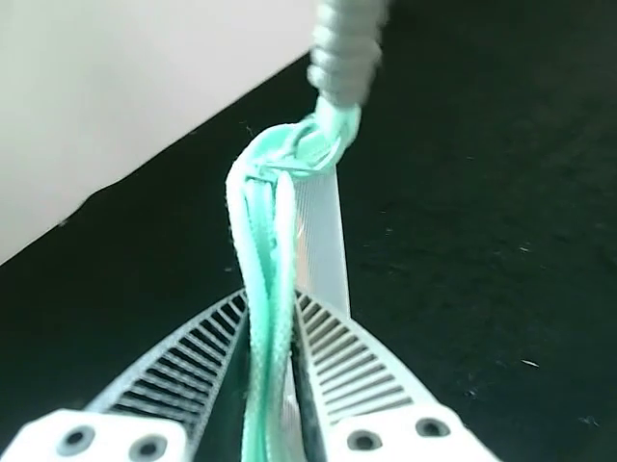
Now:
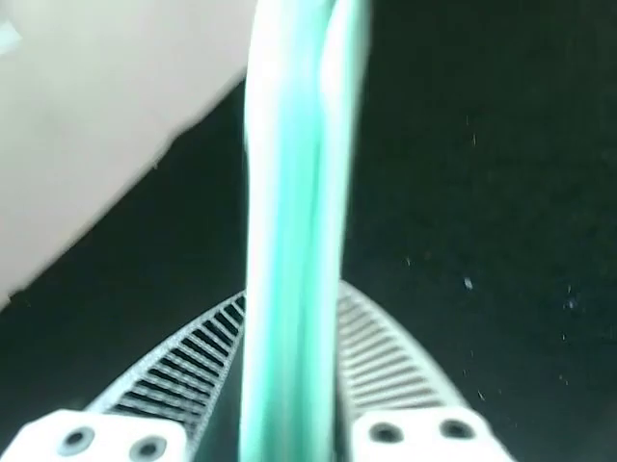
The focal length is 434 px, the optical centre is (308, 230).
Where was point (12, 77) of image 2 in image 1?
out of view
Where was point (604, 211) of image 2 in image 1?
[496, 302]
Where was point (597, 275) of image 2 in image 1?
[492, 364]
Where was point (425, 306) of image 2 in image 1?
hidden
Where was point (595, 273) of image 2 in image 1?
[491, 362]
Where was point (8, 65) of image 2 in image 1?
out of view
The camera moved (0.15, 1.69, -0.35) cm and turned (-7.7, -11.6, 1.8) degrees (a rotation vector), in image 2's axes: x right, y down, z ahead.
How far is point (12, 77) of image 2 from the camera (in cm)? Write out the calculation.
In image 1: out of view, so can't triangulate
Estimated depth ≈ 39.9 cm
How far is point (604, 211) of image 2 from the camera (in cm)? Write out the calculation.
In image 1: (496, 302)
Lens distortion: small
Corrected for the turn = (496, 302) rotated by (7.7, 11.6, -1.8) degrees = (610, 240)
Shift in y = 240 - 211 = 29 px
Pixels from centre = 240 - 230 = 10 px
Depth = (focal length × move down - pixels from centre × move ahead) / shift = (434 × 1.69 - 10 × (-0.35)) / 29 = (733.46 - (-3.5)) / 29 = 736.96 / 29 = 25.4 cm
